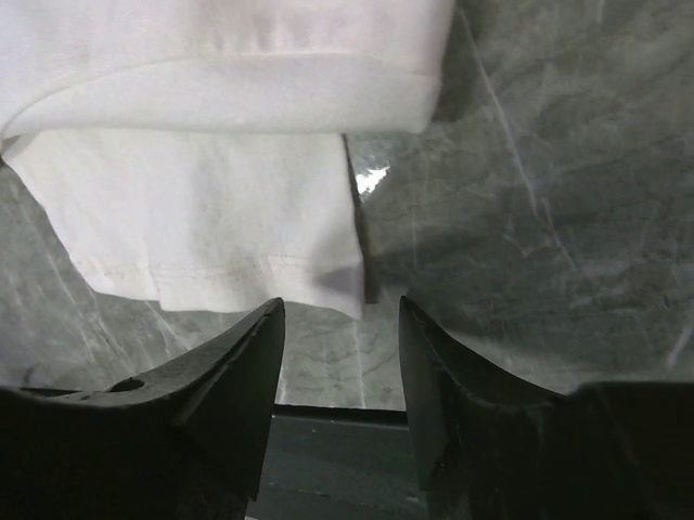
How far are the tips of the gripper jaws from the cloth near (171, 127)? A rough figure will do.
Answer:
8 cm
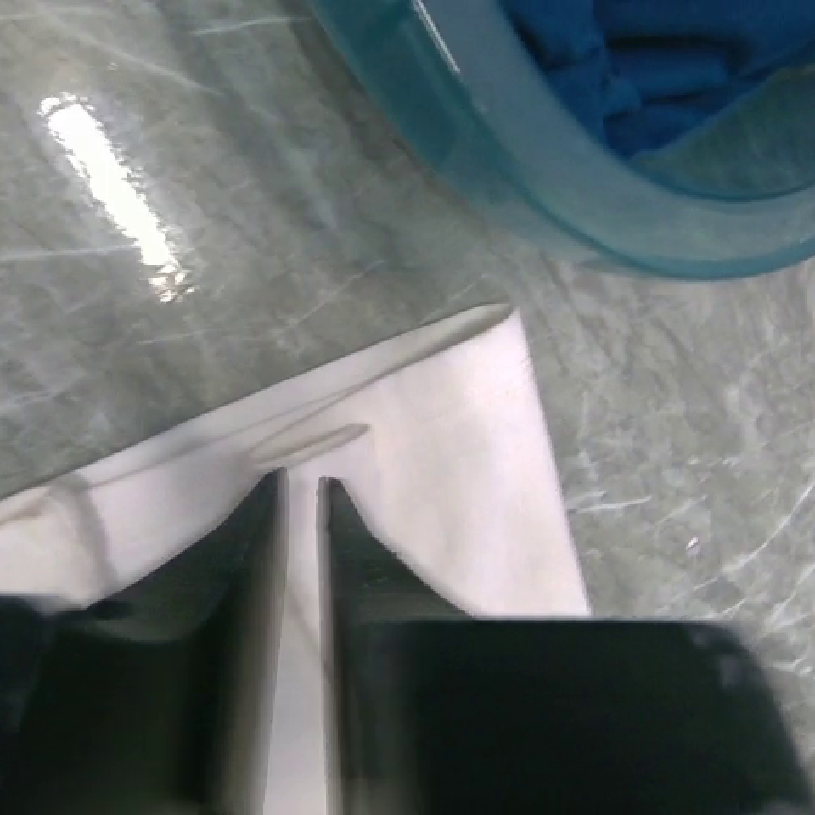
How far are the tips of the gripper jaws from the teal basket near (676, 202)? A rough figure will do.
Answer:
9 cm
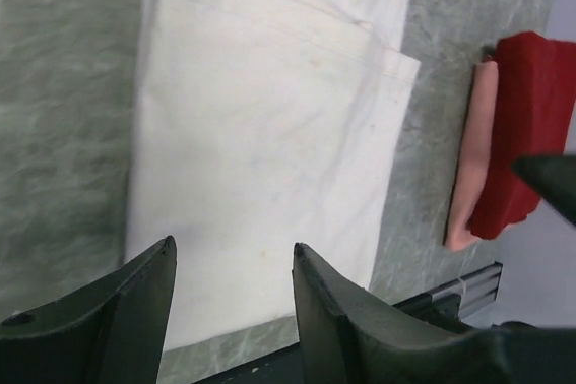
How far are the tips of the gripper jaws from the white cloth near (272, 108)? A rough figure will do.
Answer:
13 cm
